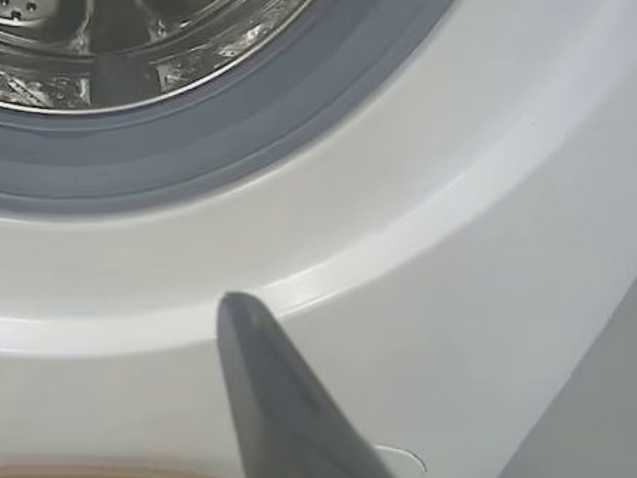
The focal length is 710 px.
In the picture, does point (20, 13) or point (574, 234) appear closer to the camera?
point (574, 234)

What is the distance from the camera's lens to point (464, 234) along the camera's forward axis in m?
0.362

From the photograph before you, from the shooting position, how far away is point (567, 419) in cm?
70.4

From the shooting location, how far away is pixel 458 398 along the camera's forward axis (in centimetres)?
45.2

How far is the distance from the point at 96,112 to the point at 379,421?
25.0 cm

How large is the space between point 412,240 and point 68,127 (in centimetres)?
17.1

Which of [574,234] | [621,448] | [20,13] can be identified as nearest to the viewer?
[574,234]

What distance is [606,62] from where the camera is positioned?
324 mm

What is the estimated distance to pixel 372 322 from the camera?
390 mm

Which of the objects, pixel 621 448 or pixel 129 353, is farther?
pixel 621 448

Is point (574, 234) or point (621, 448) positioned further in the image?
point (621, 448)

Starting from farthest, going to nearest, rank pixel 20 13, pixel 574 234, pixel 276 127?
pixel 20 13 > pixel 574 234 > pixel 276 127

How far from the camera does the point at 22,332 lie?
0.343 m

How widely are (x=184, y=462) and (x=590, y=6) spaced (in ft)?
1.034

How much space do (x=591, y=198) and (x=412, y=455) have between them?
202mm

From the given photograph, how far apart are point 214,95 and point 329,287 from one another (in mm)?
112

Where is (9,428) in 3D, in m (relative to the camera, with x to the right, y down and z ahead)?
(-0.169, 0.110, 0.374)

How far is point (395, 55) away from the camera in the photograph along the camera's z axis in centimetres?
30.7

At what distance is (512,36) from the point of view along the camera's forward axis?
1.040ft

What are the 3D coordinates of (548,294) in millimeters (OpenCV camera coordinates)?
(110, 28, 408)

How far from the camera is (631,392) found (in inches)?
29.66

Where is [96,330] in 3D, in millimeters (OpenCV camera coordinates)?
(-113, 50, 357)

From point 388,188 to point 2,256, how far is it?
0.186 m
